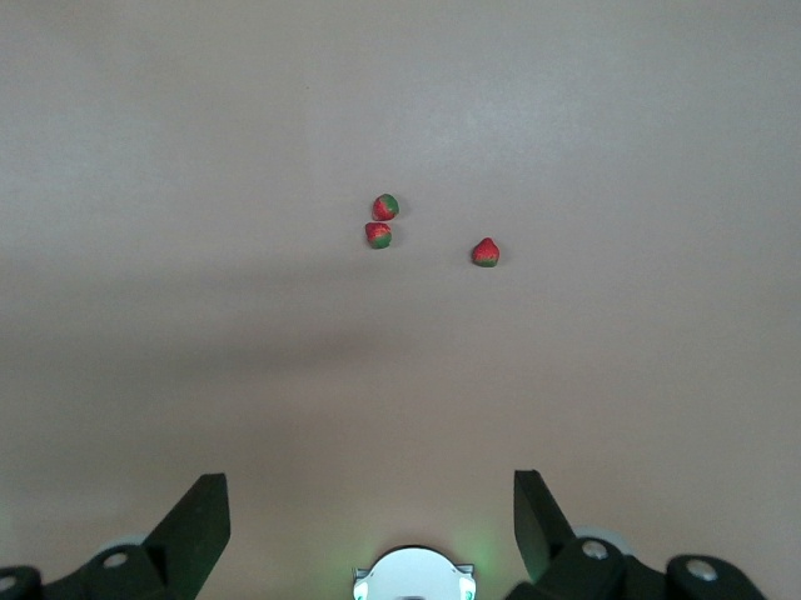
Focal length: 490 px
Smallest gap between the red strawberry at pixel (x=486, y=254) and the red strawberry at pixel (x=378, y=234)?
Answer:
around 4.1 inches
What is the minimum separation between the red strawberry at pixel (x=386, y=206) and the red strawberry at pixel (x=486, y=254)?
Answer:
around 4.2 inches
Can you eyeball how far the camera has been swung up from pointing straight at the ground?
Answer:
around 15 degrees
